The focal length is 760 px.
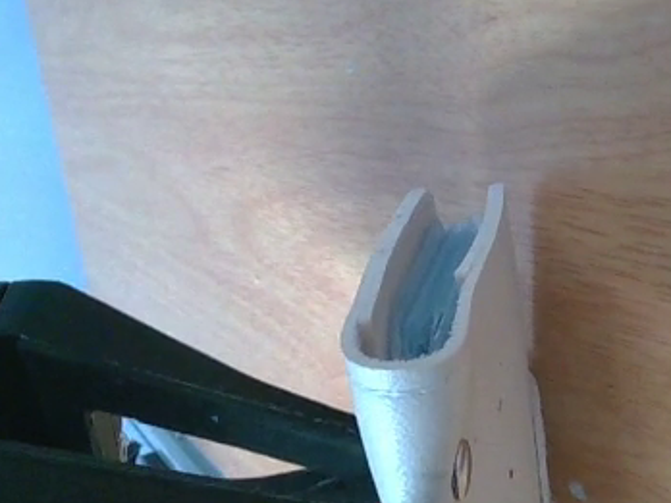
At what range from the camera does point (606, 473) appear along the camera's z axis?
14.5 centimetres

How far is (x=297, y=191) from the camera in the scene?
0.798ft

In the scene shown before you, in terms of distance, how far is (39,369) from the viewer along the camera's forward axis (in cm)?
13.3

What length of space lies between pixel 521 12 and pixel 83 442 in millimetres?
113

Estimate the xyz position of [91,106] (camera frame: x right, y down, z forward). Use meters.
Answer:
(-0.141, -0.083, 0.467)

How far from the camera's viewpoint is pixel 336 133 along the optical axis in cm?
21.4

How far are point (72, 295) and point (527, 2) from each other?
3.89 inches

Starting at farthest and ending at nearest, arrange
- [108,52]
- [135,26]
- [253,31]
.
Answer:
[108,52], [135,26], [253,31]

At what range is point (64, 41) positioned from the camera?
0.49 metres

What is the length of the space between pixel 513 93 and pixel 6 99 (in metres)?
0.59

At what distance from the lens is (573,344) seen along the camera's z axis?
0.479 ft

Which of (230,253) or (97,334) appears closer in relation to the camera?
(97,334)

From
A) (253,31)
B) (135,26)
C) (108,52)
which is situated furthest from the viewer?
(108,52)

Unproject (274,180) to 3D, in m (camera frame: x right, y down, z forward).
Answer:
(-0.020, -0.023, 0.258)

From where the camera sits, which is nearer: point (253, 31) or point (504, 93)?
point (504, 93)

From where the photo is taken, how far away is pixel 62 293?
0.14 m

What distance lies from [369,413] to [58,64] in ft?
1.63

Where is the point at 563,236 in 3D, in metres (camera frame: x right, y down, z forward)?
(0.044, -0.003, 0.143)

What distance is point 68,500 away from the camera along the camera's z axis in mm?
106

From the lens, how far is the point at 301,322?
0.27 metres

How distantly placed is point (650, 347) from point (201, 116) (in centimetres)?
21.9

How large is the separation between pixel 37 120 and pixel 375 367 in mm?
644

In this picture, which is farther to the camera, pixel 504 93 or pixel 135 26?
pixel 135 26
